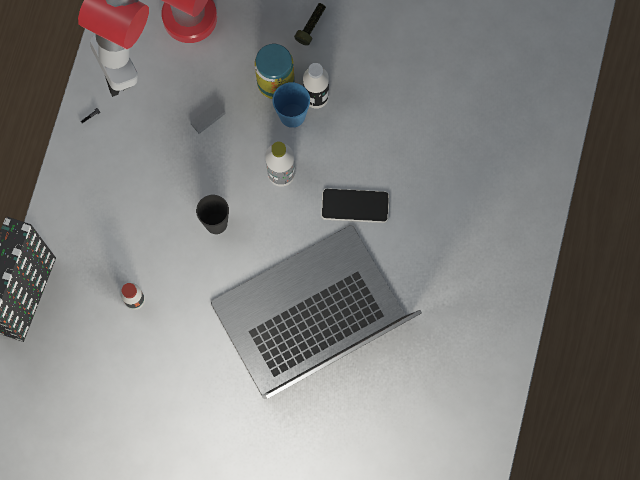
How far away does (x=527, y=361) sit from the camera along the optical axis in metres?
3.14

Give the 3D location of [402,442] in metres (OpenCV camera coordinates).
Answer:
(0.170, 0.416, 3.104)

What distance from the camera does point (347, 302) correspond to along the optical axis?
10.386ft

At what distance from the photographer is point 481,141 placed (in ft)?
10.71

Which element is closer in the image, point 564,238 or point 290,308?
point 290,308

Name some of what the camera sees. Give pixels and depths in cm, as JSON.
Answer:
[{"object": "bottle", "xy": [132, 296], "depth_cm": 309.2}]

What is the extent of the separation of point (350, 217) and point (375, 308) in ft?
0.67

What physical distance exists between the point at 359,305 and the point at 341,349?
0.10 meters

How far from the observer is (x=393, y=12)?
10.967ft

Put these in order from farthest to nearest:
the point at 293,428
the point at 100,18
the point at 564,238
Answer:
1. the point at 564,238
2. the point at 293,428
3. the point at 100,18

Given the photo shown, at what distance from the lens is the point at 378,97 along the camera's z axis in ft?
10.80

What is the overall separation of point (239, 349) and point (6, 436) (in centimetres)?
51.2

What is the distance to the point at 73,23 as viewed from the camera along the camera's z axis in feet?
13.90

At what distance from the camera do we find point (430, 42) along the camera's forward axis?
10.906 feet

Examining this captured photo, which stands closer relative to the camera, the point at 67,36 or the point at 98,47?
the point at 98,47

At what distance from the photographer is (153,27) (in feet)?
10.96

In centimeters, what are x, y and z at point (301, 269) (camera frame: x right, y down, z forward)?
(-3.9, 6.2, 318.6)

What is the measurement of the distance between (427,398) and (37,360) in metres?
0.82
